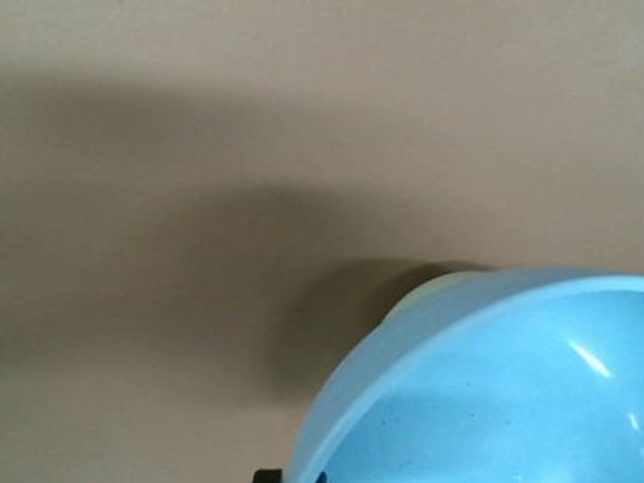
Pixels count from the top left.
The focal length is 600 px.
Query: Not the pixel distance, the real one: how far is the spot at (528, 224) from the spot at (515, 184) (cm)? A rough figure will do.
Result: 3 cm
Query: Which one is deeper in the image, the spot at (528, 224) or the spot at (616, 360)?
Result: the spot at (528, 224)
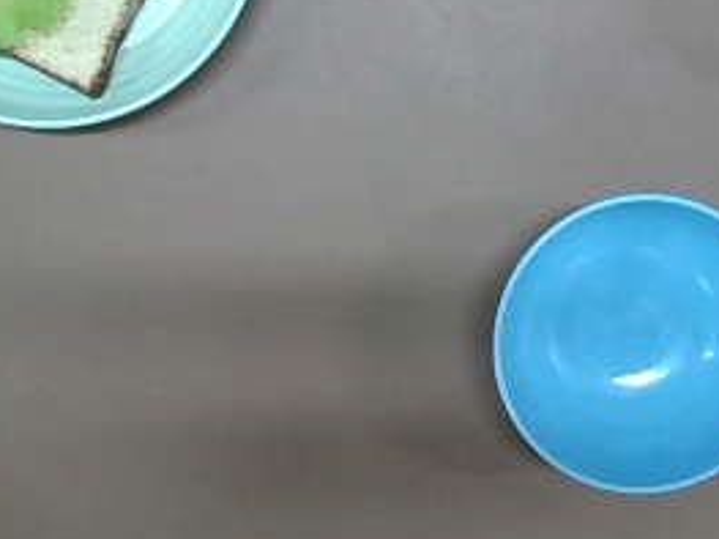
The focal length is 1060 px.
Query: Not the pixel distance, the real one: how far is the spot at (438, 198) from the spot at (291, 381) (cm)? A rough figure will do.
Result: 12 cm
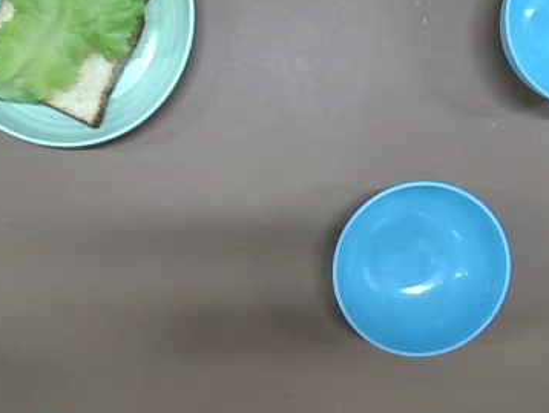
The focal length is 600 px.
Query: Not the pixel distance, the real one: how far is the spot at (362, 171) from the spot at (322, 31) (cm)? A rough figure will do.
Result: 12 cm
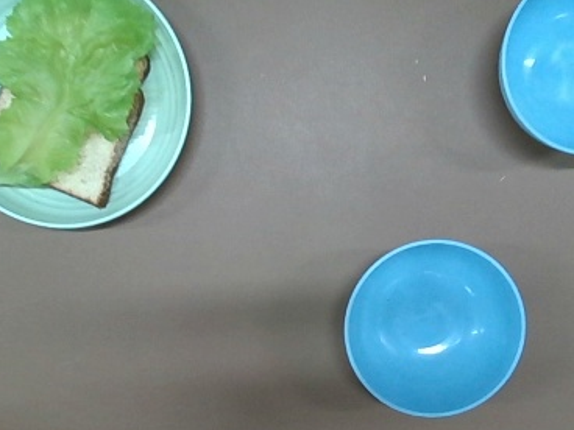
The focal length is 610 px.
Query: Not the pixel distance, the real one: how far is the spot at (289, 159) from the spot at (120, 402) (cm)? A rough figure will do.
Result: 25 cm
